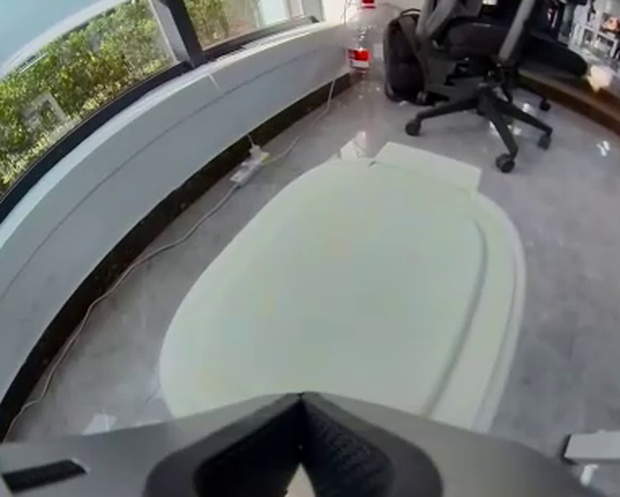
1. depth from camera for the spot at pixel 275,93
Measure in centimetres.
97.5 cm
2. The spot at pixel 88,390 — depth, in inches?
20.1 in
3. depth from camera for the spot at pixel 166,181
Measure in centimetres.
77.9 cm
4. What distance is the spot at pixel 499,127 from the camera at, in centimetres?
74.1 cm
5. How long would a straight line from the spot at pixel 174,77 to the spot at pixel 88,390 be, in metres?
1.207 m
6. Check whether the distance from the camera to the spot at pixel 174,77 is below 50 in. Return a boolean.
true
